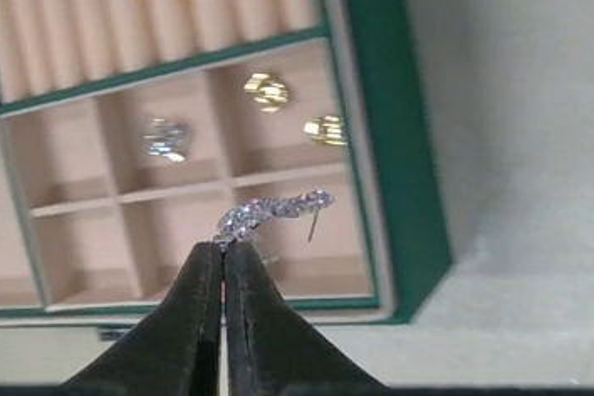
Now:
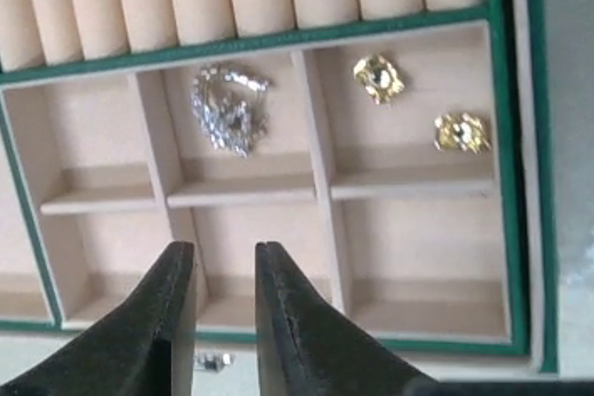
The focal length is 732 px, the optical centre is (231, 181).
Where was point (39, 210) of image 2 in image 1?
[30, 213]
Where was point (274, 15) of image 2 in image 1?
[182, 45]
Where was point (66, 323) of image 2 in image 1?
[50, 307]
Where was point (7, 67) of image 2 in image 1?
[5, 101]
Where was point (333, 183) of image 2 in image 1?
[236, 175]
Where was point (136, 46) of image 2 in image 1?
[92, 76]
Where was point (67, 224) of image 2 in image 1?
[52, 225]
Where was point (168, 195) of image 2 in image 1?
[121, 193]
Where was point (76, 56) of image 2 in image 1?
[52, 88]
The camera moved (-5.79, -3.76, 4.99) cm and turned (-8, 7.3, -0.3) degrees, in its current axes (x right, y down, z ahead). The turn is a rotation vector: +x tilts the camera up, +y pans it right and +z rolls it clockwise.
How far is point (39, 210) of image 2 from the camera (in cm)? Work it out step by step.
In image 1: (30, 213)
Lens distortion: small
Corrected for the turn = (30, 213) rotated by (8, -7.3, 0.3) degrees = (-76, 108)
Disparity in x = -76 − 39 = -115 px
Pixels from centre = -76 − 231 = -307 px
Depth = (focal length × move right − pixels from centre × move ahead) / disparity = (732 × (-5.79) − (-307) × 4.99) / (-115) = (-4238.28 − (-1531.93)) / (-115) = -2706.35 / (-115) = 23.5 cm
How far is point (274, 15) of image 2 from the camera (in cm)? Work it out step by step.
In image 1: (182, 45)
Lens distortion: small
Corrected for the turn = (182, 45) rotated by (8, -7.3, 0.3) degrees = (84, -68)
Disparity in x = 84 − 274 = -190 px
Pixels from centre = 84 − 231 = -147 px
Depth = (focal length × move right − pixels from centre × move ahead) / disparity = (732 × (-5.79) − (-147) × 4.99) / (-190) = (-4238.28 − (-733.53)) / (-190) = -3504.75 / (-190) = 18.4 cm
